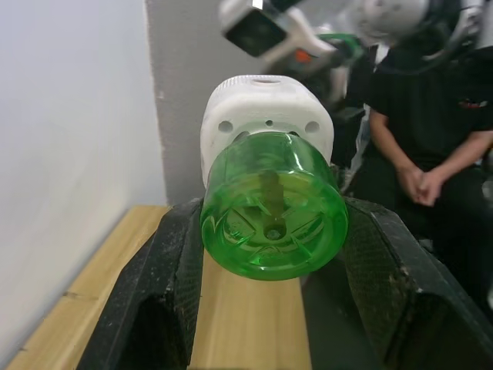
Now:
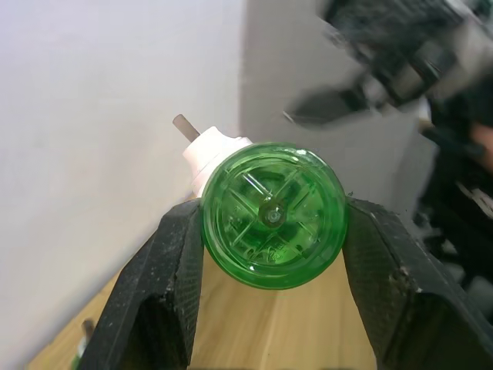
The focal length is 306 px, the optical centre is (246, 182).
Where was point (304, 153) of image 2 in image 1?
moved
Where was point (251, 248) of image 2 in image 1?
moved
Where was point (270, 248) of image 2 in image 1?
moved
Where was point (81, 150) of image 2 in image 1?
out of view
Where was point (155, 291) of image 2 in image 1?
on the gripper
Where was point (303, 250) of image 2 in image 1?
moved
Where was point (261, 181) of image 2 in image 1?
moved
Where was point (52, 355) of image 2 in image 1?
out of view
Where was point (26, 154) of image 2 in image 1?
out of view
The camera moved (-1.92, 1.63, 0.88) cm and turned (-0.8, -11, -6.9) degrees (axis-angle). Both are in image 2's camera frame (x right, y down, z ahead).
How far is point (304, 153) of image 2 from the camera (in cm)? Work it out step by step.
In image 1: it moved, so can't triangulate
Depth ~ 9.7 cm
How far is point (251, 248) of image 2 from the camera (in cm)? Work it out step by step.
In image 1: it moved, so can't triangulate
Depth ~ 9.5 cm
